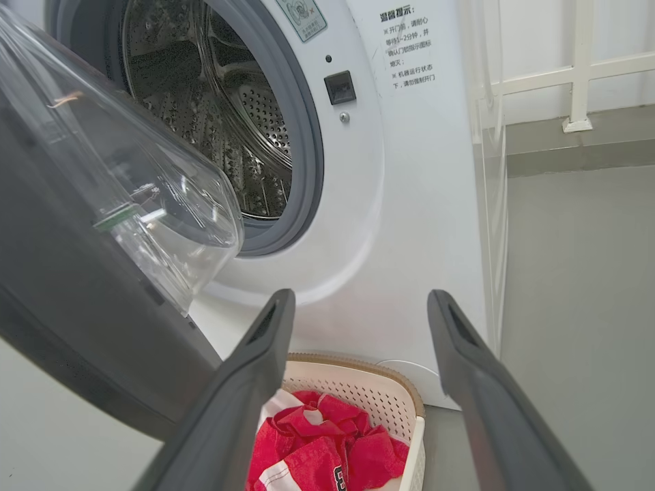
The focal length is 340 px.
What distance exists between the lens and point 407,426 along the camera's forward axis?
1.509 ft

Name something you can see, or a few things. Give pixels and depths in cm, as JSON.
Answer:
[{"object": "steel drum", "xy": [222, 123], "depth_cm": 80.7}]

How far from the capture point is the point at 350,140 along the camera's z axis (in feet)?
1.03

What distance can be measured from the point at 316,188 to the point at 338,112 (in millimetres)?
87

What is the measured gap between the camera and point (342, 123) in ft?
1.01

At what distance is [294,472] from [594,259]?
724mm

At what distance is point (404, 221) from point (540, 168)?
92.4cm

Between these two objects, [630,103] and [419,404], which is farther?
[630,103]

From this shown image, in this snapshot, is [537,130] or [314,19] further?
[537,130]

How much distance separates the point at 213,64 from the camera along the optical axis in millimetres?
776

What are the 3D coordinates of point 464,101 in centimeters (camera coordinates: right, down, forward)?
(9.8, -10.3, 24.0)

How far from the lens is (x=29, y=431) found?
83.1 centimetres

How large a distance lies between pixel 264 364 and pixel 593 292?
2.455 ft

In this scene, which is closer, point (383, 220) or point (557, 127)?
point (383, 220)

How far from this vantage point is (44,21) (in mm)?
361

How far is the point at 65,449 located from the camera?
74.7cm

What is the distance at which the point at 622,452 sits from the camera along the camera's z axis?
1.246ft

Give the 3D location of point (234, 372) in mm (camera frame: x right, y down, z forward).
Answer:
(-22, 30, 78)
